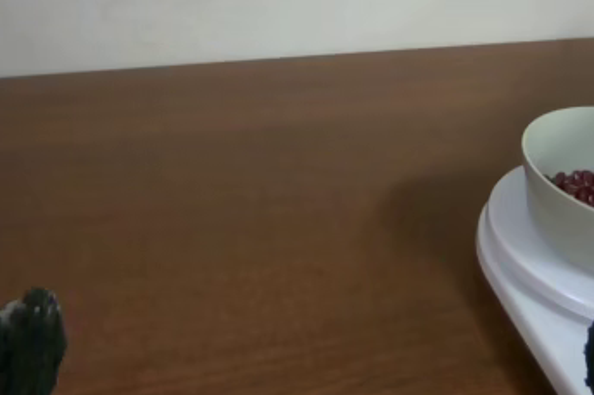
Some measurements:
the white bowl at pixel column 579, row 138 z distance from camera	35 cm
the white bowl horizontal side vs hand	right
